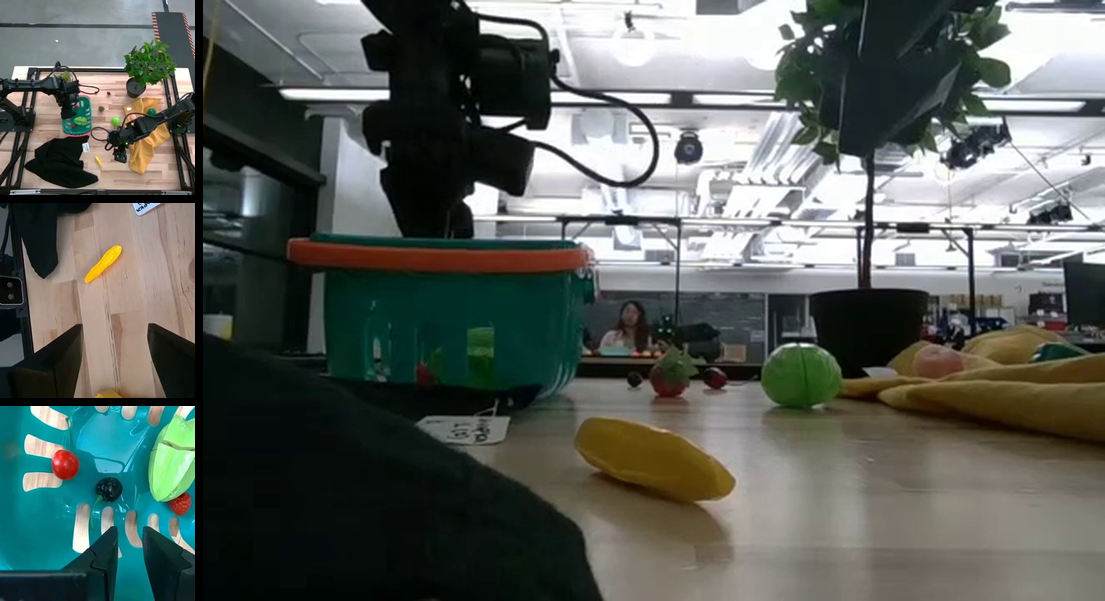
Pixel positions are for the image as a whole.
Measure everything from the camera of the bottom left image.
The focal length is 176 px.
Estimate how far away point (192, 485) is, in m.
0.201
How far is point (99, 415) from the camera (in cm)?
16.5
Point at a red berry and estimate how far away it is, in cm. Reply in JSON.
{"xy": [180, 503], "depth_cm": 18.1}
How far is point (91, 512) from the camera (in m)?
0.184
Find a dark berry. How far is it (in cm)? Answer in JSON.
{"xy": [109, 489], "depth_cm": 16.2}
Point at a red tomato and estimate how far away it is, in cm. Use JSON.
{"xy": [64, 463], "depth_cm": 15.0}
